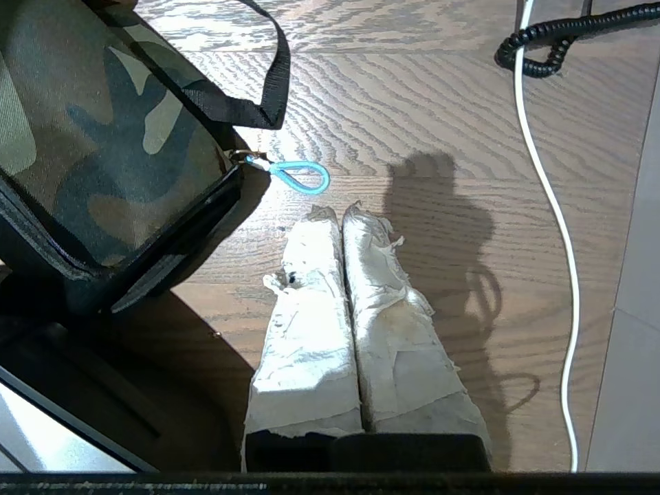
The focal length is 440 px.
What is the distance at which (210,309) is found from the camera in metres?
0.539

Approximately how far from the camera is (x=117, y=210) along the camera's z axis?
1.055 feet

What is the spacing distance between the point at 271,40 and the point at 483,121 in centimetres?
24.7

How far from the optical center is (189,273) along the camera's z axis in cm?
52.8

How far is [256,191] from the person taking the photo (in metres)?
0.509

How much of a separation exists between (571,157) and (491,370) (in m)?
0.268

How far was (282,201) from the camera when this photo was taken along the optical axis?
512mm

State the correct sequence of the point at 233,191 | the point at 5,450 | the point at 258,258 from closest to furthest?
1. the point at 5,450
2. the point at 233,191
3. the point at 258,258

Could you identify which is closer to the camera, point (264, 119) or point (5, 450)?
point (5, 450)

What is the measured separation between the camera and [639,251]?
51.6cm

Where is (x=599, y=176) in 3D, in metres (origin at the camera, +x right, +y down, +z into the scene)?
(0.301, -0.080, 0.518)

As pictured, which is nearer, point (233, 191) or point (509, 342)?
point (233, 191)

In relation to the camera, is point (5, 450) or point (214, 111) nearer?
point (5, 450)

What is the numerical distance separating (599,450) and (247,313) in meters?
0.477

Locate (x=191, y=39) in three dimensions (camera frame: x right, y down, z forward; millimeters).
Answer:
(-151, -226, 474)

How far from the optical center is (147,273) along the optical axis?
1.373 ft

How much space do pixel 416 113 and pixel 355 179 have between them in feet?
0.318

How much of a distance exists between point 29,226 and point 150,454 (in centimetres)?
18.8

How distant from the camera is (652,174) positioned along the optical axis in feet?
1.638

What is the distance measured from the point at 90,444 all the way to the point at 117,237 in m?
0.145

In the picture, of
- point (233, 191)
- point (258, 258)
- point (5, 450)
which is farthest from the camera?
point (258, 258)

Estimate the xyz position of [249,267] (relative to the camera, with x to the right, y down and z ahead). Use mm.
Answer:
(-97, 24, 529)

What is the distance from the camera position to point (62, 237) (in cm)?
29.5
